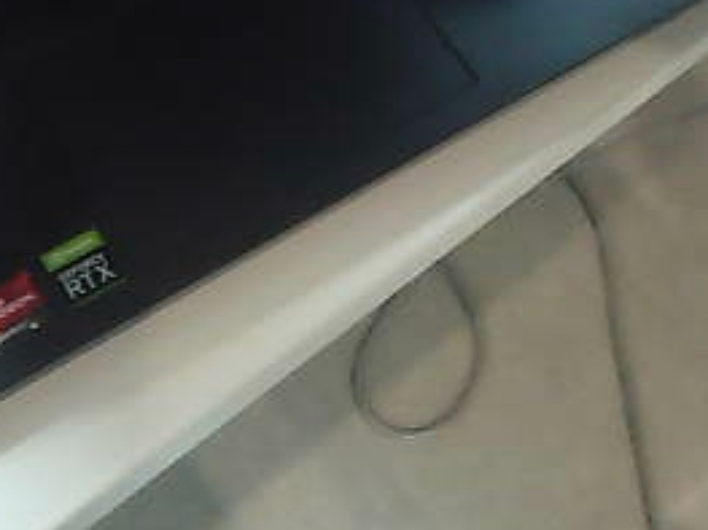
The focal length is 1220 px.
Camera-to-surface at x=203, y=297 range? Use m. Leave out the unit. 0.359
If I'm looking through this camera, how far away is the surface at x=526, y=28? Use m. Leave out the unit. 0.387
nearer the camera? the surface at x=4, y=391 or the surface at x=475, y=63 surface at x=4, y=391
Tell me how far into the scene the surface at x=25, y=154 sits, measured from the camera. Use m. Leave out the unit. 0.348
Depth estimate for the touchpad near x=227, y=47, please. Use m. Leave out the unit. 0.371
